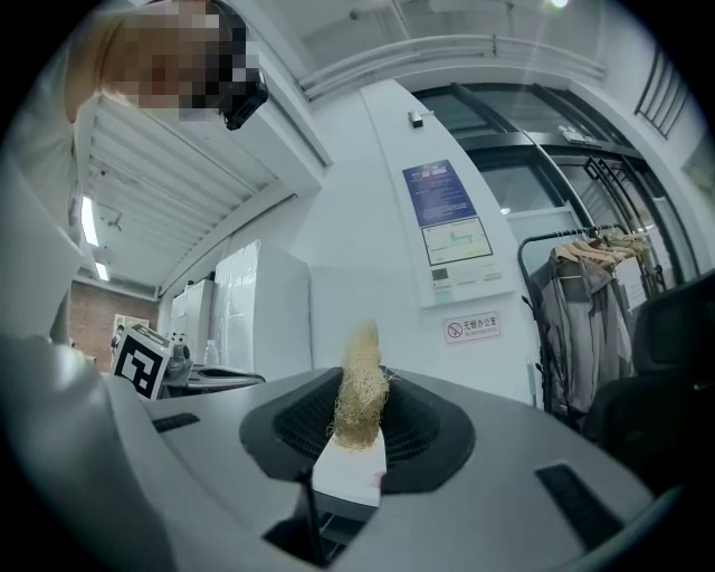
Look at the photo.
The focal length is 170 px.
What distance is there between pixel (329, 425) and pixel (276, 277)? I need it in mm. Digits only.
757

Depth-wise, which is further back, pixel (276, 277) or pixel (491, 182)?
pixel (491, 182)

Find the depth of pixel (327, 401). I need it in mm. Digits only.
88

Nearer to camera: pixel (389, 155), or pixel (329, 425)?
pixel (329, 425)

